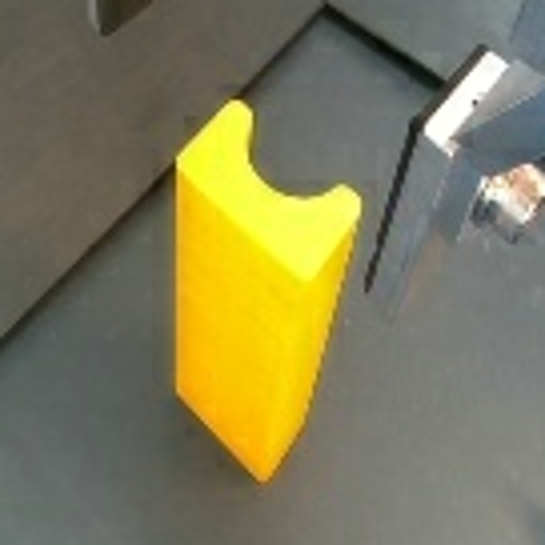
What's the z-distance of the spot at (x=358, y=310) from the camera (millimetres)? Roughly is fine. Looks like 286 millimetres.
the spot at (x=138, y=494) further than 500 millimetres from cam No
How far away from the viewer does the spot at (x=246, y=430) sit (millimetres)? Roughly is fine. The spot at (x=246, y=430) sits about 228 millimetres away.
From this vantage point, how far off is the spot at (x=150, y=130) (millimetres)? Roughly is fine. About 292 millimetres.
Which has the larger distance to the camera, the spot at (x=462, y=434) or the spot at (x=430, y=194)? I think the spot at (x=462, y=434).
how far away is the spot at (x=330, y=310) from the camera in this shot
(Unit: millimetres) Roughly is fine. Looks like 201 millimetres.
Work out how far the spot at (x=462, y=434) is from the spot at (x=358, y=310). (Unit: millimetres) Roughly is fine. About 57 millimetres apart.
